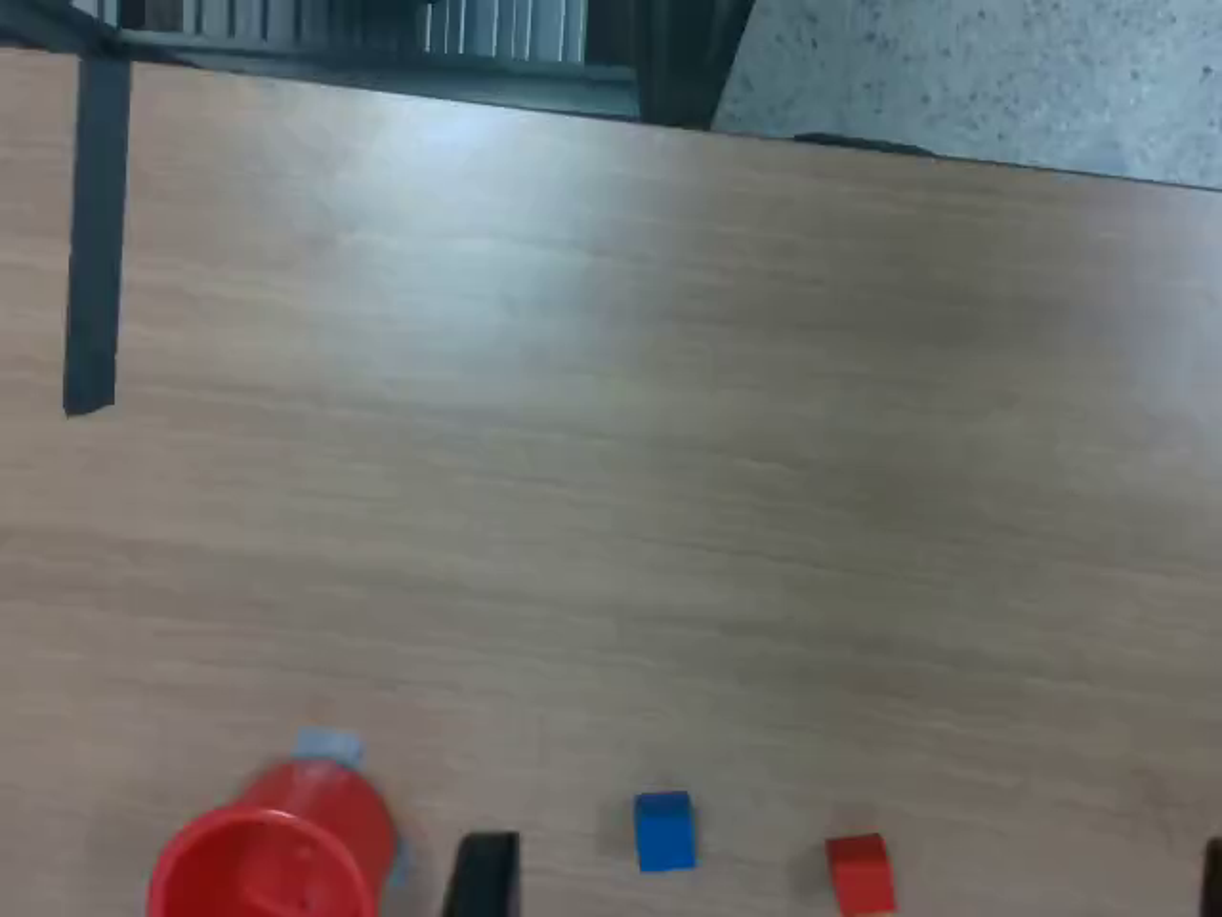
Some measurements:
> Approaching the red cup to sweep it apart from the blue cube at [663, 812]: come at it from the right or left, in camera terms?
right
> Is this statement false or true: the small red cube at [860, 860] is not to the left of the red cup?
true
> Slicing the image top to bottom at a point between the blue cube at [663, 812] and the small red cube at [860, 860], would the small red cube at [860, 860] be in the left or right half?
right
